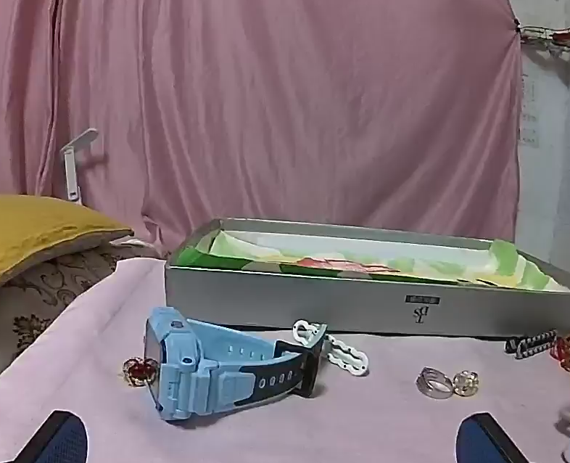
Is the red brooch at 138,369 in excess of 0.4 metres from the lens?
No.
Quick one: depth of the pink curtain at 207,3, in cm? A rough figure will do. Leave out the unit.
137
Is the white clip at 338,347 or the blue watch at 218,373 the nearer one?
blue watch
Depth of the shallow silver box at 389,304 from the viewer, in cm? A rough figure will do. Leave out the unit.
27
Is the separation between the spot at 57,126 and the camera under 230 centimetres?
Yes.
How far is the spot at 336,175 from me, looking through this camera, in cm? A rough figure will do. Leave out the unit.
146
